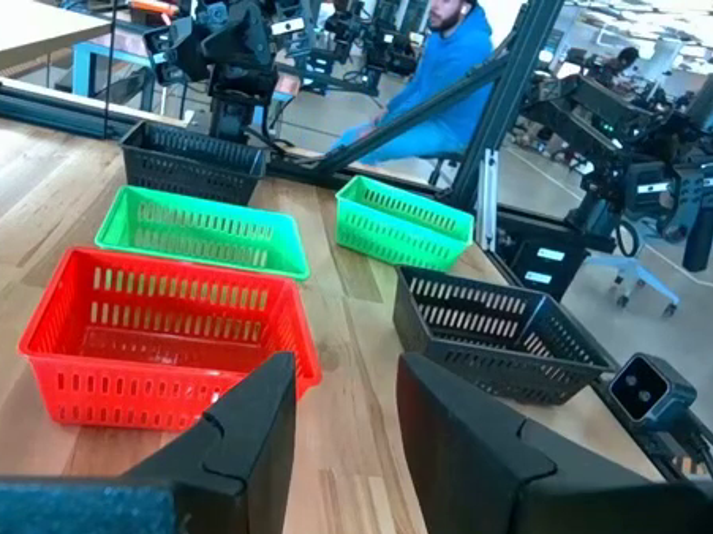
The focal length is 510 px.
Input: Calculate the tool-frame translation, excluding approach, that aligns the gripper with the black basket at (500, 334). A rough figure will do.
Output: Right by 0.17 m and down by 0.15 m.
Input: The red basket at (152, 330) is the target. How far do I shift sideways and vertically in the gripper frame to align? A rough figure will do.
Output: Left by 0.12 m and down by 0.10 m.
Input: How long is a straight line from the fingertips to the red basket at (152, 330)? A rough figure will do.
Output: 0.29 m.
